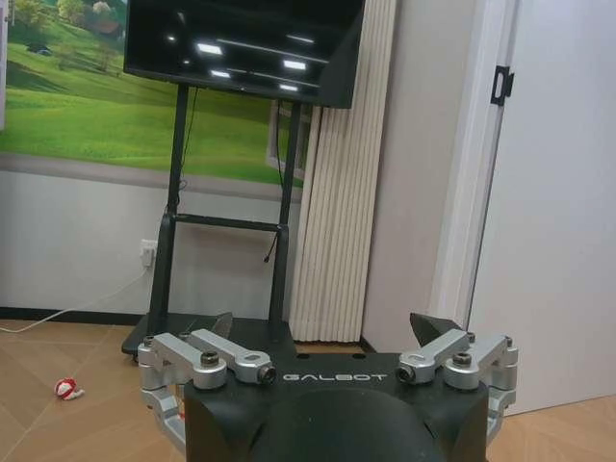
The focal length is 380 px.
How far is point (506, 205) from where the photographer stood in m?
1.325

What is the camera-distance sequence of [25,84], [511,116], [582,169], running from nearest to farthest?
[511,116] < [582,169] < [25,84]

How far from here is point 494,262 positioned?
4.392 ft

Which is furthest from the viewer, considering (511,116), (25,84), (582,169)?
(25,84)

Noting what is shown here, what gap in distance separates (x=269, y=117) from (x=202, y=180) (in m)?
0.454

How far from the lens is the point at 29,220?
1.726 meters

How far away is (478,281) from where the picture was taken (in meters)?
1.325

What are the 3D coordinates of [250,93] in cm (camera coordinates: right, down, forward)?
(-22.2, -59.7, 160.5)

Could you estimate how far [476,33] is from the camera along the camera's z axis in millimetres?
1258

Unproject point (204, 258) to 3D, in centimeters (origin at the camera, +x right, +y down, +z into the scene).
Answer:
(-49.7, 12.5, 191.1)

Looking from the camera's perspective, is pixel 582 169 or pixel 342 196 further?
pixel 342 196

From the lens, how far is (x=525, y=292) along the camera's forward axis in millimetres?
1427

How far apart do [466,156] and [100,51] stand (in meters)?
1.629

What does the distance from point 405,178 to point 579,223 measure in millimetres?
708

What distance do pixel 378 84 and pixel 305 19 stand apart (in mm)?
460

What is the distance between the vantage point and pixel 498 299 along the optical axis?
4.519 ft

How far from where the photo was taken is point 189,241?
74.19 inches

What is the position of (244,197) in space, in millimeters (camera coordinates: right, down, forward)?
(-292, -182, 1911)

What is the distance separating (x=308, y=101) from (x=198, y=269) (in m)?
0.975

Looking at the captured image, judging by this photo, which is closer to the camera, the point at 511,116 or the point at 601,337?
the point at 511,116

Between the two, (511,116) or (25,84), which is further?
(25,84)

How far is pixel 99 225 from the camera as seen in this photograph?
1.790m

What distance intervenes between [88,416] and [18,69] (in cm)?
148.7
